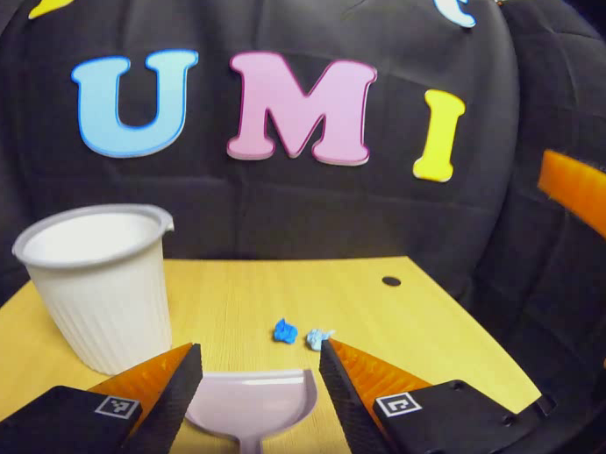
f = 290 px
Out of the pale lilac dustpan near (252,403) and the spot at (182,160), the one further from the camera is the spot at (182,160).
